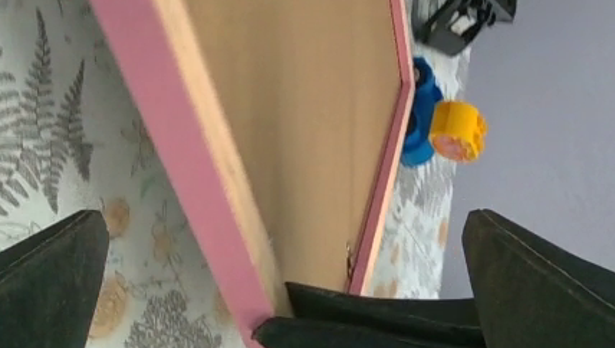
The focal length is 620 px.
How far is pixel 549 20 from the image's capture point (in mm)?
815

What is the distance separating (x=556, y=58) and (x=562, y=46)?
16mm

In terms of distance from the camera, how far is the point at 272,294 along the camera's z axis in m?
0.243

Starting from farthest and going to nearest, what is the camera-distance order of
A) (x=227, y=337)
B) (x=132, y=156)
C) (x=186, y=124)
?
(x=227, y=337)
(x=132, y=156)
(x=186, y=124)

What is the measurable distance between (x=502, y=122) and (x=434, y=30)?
0.983 ft

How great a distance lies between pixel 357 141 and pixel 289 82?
122mm

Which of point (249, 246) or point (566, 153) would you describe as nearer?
point (249, 246)

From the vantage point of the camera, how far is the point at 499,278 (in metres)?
0.125

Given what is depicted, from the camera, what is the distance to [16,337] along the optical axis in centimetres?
10.0

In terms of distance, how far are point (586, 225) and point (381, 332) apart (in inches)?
25.48

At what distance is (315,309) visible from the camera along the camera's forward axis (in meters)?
0.256

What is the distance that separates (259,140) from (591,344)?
173 mm

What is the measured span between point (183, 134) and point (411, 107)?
15.15 inches

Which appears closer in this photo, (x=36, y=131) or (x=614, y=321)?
(x=614, y=321)

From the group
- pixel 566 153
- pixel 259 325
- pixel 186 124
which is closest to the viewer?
pixel 186 124

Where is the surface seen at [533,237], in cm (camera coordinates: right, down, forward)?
(4.3, 1.2, 11.9)

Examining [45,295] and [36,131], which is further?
[36,131]

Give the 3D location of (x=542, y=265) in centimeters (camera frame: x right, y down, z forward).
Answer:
(3.9, 1.5, 10.5)

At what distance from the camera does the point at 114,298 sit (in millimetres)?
279

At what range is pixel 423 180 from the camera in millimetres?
682

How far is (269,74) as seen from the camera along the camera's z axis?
255 millimetres

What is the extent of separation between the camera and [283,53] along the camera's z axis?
0.272 meters

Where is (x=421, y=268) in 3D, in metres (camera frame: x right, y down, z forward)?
(0.130, 0.107, 0.717)
